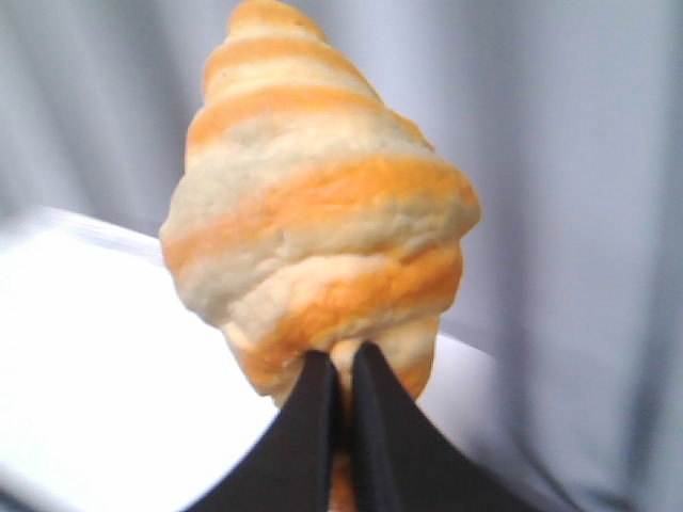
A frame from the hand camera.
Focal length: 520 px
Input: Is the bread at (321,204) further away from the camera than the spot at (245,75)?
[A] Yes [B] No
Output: [B] No
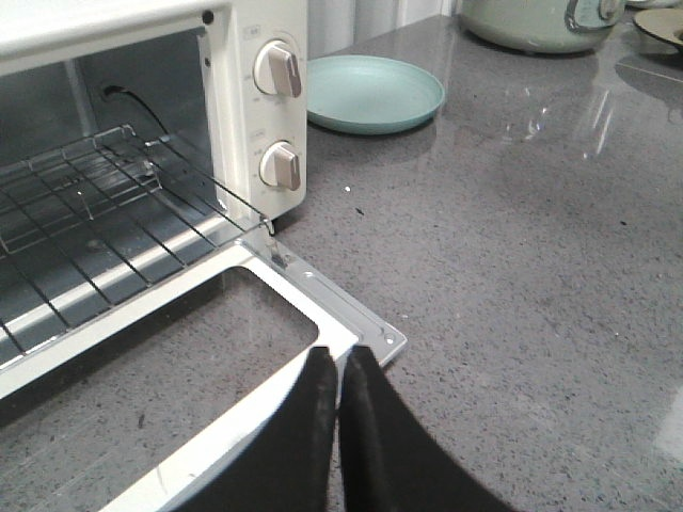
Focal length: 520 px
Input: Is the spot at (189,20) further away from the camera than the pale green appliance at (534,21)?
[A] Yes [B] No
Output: [B] No
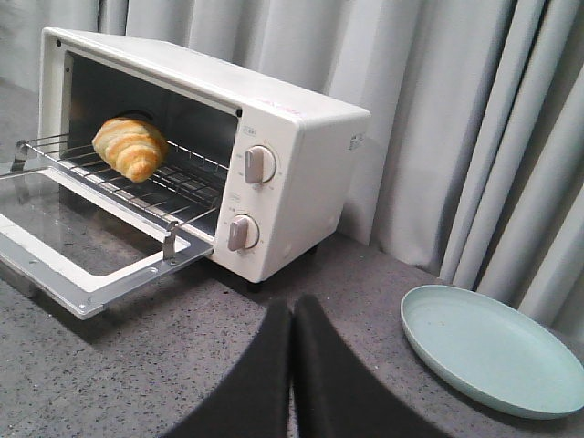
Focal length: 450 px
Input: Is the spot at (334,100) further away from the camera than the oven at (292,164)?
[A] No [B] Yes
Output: [B] Yes
